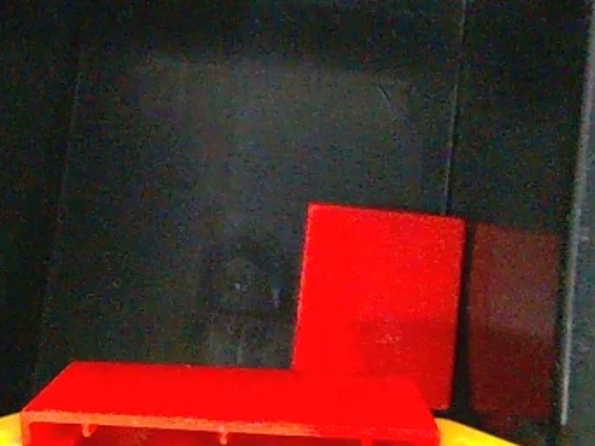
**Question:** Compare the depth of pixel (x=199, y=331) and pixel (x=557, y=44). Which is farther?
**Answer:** Pixel (x=199, y=331)

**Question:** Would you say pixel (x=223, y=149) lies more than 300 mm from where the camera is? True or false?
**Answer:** False

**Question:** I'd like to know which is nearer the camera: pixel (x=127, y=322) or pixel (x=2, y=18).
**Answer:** Pixel (x=2, y=18)

